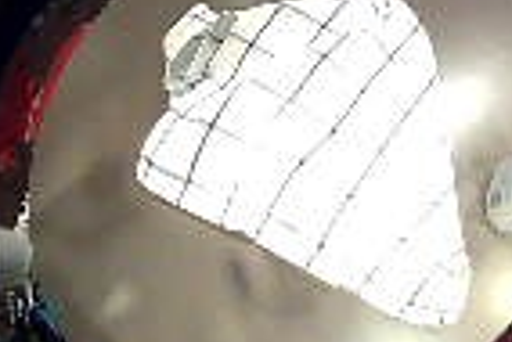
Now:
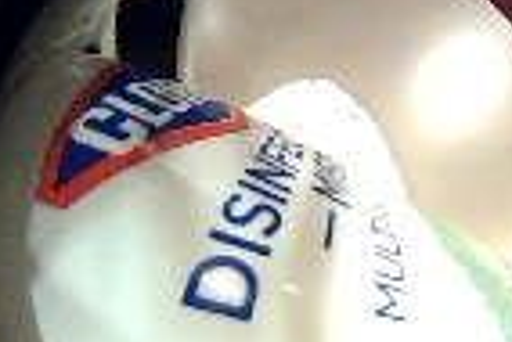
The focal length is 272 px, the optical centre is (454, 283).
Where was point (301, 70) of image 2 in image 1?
out of view
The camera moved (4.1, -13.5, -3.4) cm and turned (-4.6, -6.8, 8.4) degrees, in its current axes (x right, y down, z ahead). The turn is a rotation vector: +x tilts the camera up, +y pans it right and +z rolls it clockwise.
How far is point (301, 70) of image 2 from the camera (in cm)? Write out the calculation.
Match in image 1: out of view, so can't triangulate
Depth ≈ 25.9 cm
